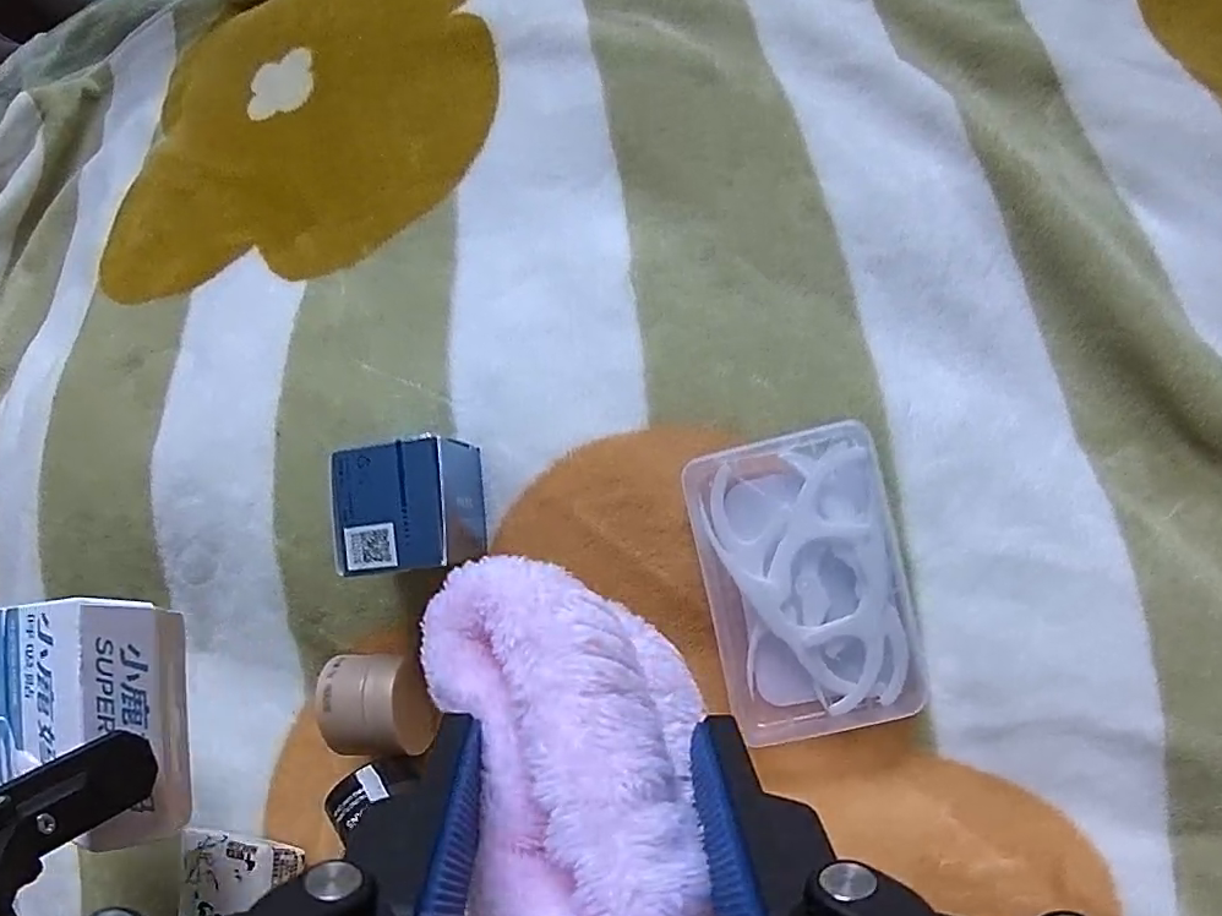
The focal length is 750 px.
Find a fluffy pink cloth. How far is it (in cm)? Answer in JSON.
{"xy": [583, 792], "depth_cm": 11.0}
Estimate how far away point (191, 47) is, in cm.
37.4
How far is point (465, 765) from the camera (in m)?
0.11
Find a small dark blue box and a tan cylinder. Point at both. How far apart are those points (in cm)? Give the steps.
Small dark blue box: at (405, 505), depth ≈ 20.8 cm
Tan cylinder: at (369, 701), depth ≈ 22.2 cm
Gap across the image ≈ 6.1 cm
Depth gap = 22.2 - 20.8 = 1.4 cm
Distance = √(gap across the image² + depth gap²) = √(6.1² + 1.4²) = 6.3 cm
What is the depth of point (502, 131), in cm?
27.6
